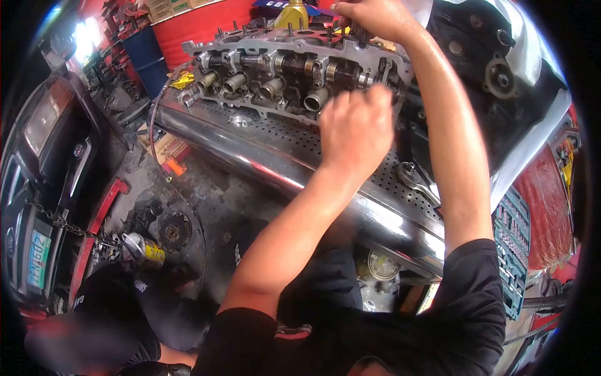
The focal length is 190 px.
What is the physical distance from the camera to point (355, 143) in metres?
0.195

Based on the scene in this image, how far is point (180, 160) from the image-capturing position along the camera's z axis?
1110 mm

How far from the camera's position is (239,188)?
104.9 centimetres

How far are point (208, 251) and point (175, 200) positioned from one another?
39.7 centimetres

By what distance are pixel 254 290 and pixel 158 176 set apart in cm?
124.1

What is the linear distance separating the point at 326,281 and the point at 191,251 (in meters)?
0.701

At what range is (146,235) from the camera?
88.4 centimetres

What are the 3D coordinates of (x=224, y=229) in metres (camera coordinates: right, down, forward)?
(-0.343, 0.178, 0.929)

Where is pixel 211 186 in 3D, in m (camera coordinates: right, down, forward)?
(-0.462, -0.044, 1.040)

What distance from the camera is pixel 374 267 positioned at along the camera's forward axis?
0.670 m

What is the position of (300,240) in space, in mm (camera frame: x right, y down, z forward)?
(11, 60, 245)

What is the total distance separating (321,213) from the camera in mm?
235

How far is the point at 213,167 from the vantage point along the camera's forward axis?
2.855 ft

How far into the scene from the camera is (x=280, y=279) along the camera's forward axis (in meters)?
0.258

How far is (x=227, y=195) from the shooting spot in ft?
3.381

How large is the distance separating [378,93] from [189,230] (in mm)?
1008
